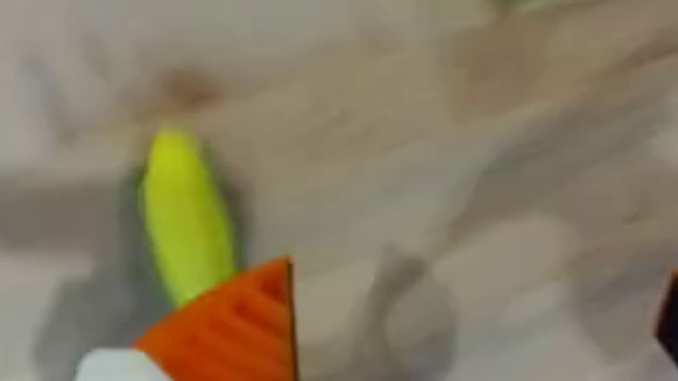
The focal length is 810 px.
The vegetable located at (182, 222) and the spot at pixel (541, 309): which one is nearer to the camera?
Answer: The vegetable located at (182, 222), by the look of it.
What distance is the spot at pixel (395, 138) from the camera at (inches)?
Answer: Around 15.5 inches.
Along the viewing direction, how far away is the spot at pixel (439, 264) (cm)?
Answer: Close to 39.4 centimeters.
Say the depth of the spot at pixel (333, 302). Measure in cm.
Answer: Roughly 37.4 centimeters.
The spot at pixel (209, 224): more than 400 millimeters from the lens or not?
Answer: No
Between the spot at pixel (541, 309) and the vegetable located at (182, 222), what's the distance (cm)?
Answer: Roughly 19.3 centimeters.
